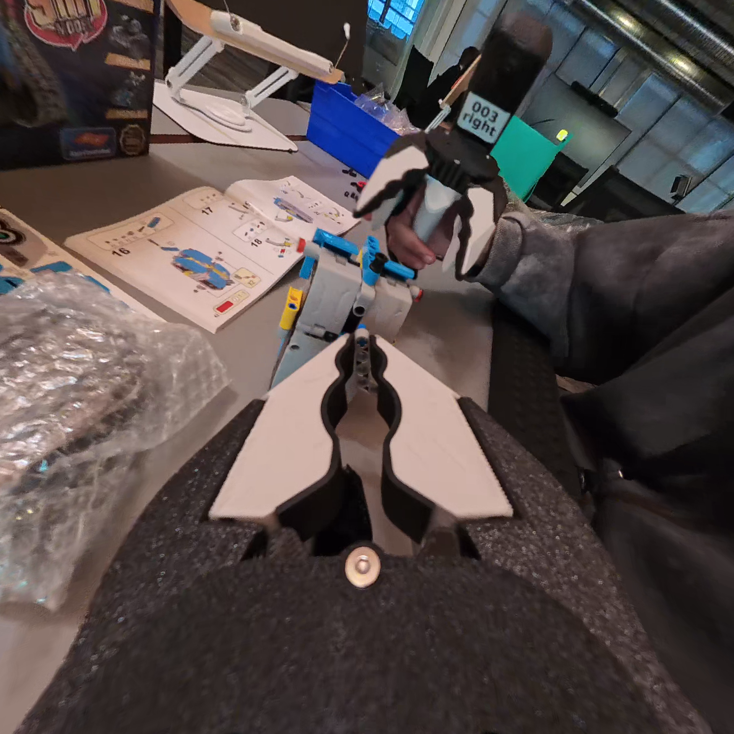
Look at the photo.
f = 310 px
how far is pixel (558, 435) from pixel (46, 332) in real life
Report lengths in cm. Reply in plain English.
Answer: The vector from pixel (46, 332) to pixel (558, 435) has a length of 40.9 cm.
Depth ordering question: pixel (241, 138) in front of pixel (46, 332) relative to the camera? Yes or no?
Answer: no
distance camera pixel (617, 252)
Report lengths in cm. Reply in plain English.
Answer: The distance from the camera to pixel (617, 252) comes out to 38.3 cm.
